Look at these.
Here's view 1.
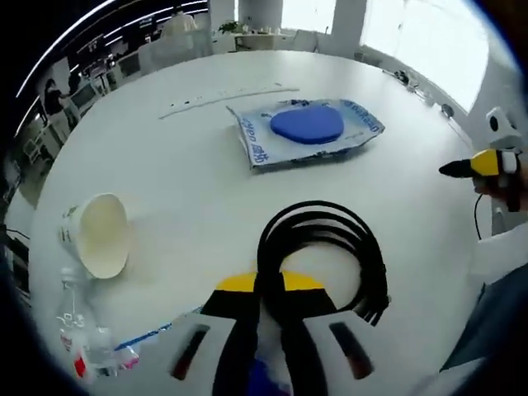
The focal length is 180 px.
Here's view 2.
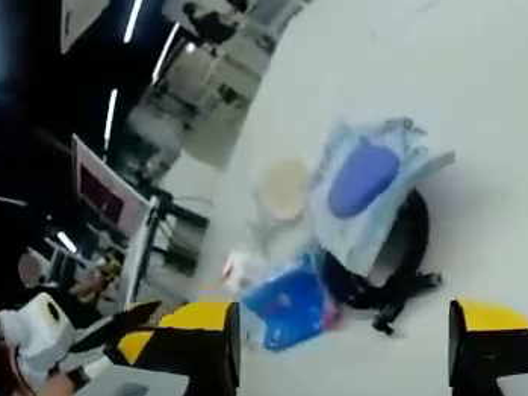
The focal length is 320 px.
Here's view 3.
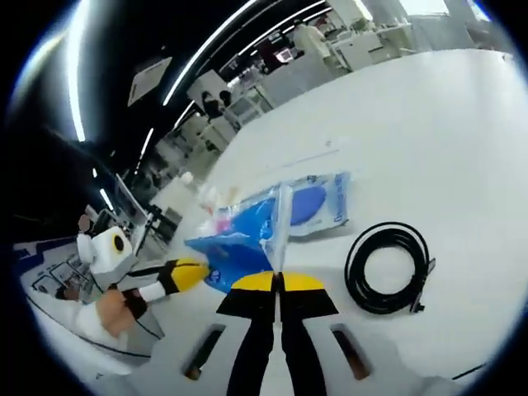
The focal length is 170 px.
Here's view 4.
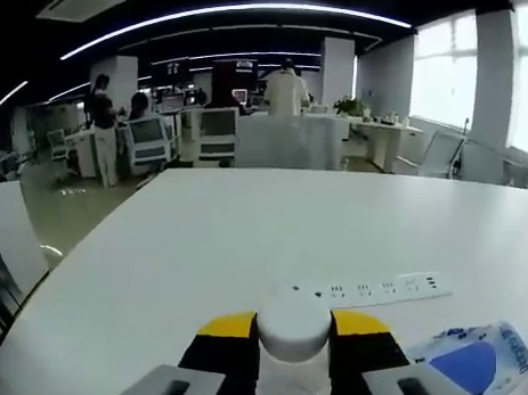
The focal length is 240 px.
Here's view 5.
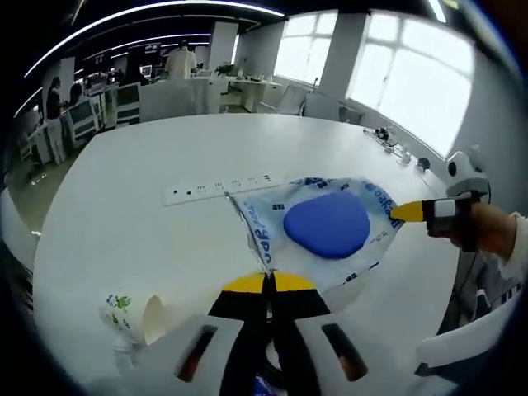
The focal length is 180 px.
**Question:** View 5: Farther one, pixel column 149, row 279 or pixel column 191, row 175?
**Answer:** The more distant is pixel column 191, row 175.

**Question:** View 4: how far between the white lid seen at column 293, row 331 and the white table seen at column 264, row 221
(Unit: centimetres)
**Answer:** They're about 42.8 centimeters apart.

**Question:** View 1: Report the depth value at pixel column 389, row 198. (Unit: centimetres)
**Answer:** That's 17.6 centimeters.

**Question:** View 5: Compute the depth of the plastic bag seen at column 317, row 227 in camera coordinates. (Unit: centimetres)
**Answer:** About 14.9 centimeters from the camera.

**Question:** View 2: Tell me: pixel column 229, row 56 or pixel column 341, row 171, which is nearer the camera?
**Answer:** Closer: pixel column 341, row 171

